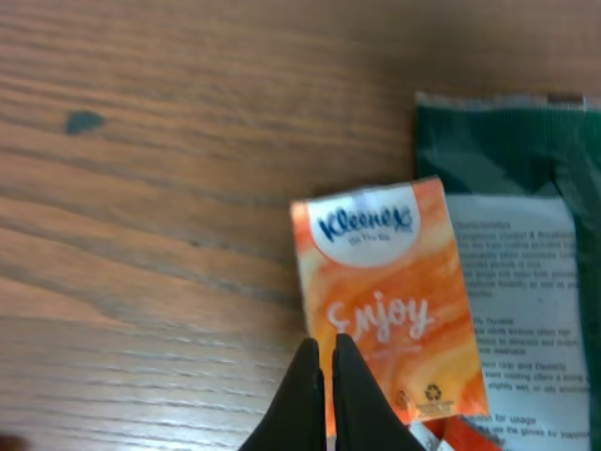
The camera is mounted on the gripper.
measured depth of the Kleenex pack @ 391,307 (centimetres)	12.4
distance the Kleenex pack @ 391,307 to the spot at 557,392 (centimetres)	7.1
the spot at 217,272 observed depth (centimetres)	15.7
